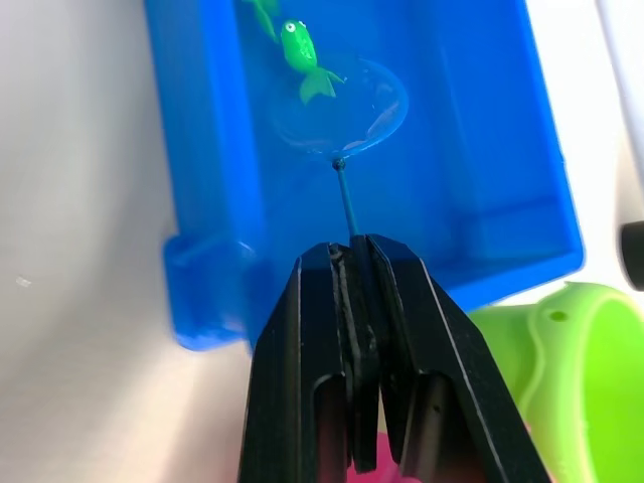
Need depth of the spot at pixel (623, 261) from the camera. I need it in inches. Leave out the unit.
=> 16.3
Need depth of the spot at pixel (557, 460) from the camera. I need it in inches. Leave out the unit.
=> 5.5
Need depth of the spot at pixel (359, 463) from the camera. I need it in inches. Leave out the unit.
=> 2.6
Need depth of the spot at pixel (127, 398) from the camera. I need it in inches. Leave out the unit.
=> 5.4
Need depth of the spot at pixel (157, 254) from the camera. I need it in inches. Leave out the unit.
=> 5.9
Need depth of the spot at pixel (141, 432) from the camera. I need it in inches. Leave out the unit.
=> 5.4
